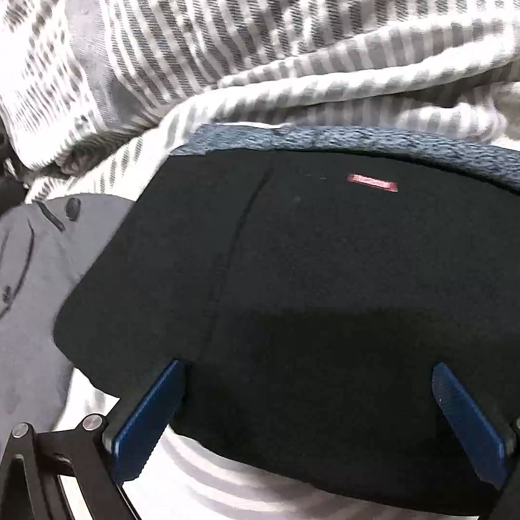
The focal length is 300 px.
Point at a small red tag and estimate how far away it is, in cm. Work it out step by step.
Pixel: (372, 182)
Opposite edges: (347, 177), (397, 188)
Size in the image = √((397 − 347)² + (188 − 177)²) = 51 px
True size ≈ 2.7 cm
Distance = focal length × true size / size in the image = 300 × 2.7 / 51 = 15.9 cm
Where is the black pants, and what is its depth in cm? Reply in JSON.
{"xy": [353, 291], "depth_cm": 12.7}
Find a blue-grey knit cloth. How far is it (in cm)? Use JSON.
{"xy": [449, 156], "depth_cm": 14.2}
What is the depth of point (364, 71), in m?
0.17
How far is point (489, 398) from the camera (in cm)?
7.4
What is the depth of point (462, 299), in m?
0.12
